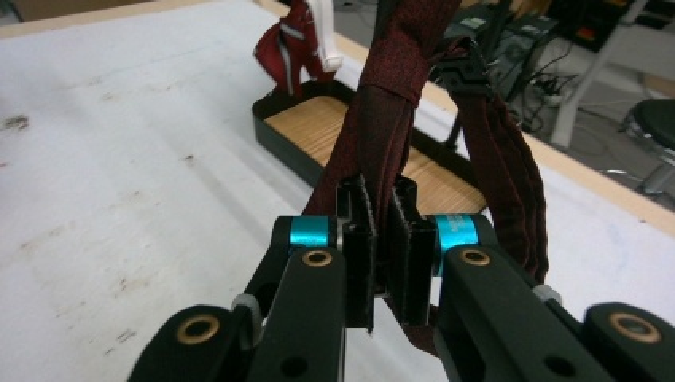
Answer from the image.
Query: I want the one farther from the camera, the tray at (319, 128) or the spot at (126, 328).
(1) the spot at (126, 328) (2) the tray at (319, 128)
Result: 2
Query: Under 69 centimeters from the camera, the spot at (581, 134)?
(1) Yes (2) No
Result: 2
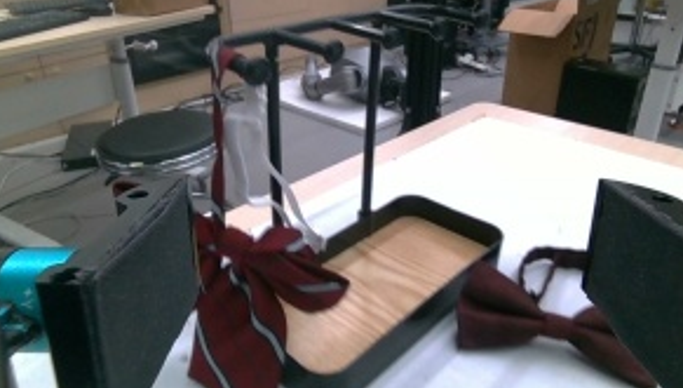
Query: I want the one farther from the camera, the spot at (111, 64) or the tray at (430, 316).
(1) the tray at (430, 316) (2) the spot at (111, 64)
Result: 2
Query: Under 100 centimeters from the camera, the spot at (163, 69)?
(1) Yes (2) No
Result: 2
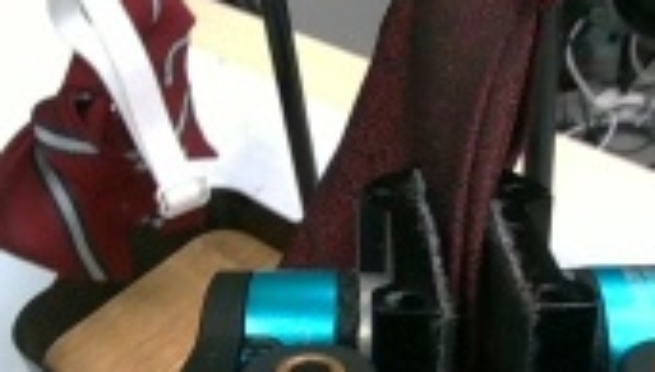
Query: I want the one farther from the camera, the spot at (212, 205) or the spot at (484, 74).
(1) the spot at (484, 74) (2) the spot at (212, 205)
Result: 2
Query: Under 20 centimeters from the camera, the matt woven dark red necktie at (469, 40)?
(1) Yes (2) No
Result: 1
